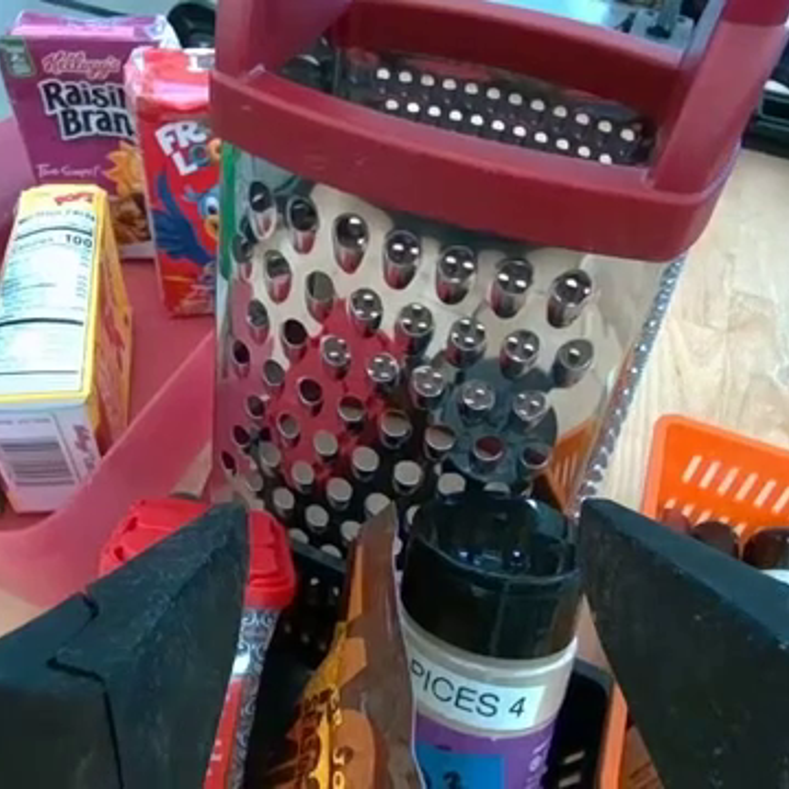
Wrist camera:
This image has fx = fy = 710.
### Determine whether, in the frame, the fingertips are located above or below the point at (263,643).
In the frame, the fingertips are above the point at (263,643).

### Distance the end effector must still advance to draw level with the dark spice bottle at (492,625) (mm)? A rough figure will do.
The dark spice bottle at (492,625): 36 millimetres.

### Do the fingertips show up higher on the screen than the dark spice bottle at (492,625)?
Yes.

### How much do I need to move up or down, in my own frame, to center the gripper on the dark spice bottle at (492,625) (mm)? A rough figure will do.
It's 46 millimetres down.

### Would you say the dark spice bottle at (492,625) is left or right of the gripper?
right

